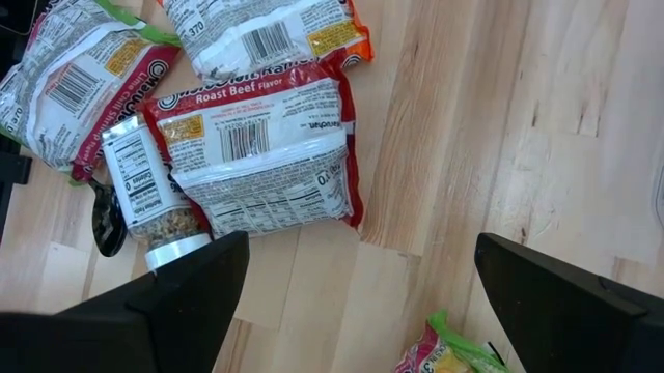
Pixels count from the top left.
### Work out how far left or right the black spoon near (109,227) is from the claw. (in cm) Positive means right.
-18.0

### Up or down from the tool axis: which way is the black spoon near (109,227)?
down

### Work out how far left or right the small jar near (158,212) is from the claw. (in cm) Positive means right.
-12.6

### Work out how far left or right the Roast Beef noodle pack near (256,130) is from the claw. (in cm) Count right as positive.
-5.5

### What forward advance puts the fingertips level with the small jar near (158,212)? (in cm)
10.7

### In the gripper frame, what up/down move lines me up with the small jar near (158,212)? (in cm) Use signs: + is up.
-3.8

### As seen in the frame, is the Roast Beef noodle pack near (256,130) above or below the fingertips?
above

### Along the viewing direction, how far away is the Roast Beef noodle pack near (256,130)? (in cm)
19.8

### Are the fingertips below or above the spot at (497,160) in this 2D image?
below

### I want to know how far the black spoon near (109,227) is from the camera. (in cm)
25.4

